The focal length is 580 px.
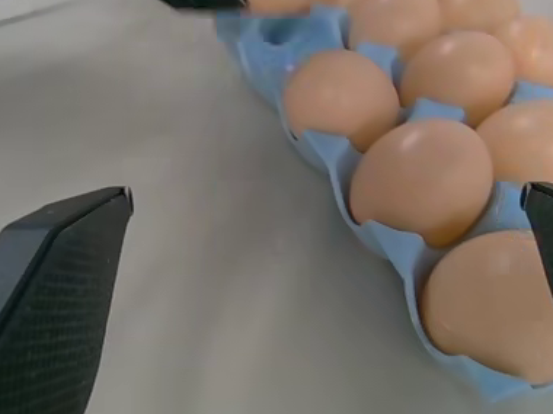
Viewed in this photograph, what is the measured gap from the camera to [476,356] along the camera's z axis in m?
0.15

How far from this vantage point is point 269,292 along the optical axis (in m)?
0.20

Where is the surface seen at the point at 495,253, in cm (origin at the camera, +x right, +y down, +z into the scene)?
(6.1, 1.3, 15.9)

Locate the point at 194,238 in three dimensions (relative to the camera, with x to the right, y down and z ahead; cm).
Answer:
(-3.1, 1.2, 21.9)

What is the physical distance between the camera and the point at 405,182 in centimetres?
17.9

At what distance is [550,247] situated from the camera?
3.77 inches

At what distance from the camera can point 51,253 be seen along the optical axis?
0.242 feet

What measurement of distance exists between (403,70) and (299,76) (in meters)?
0.06

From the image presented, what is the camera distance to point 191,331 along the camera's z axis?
18.9 centimetres

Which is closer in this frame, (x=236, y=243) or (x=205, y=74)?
(x=236, y=243)

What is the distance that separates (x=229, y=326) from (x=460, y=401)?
74 millimetres

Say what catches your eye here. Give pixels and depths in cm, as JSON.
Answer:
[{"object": "empty cup", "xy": [280, 39], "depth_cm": 25.7}, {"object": "light-blue egg carton", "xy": [371, 241], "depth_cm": 18.4}]

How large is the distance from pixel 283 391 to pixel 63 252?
4.43 inches

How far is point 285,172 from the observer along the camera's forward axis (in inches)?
9.83

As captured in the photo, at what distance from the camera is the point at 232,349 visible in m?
0.18

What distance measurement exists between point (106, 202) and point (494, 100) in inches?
7.12

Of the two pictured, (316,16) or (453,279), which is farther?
(316,16)

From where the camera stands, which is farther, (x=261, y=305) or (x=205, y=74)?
(x=205, y=74)
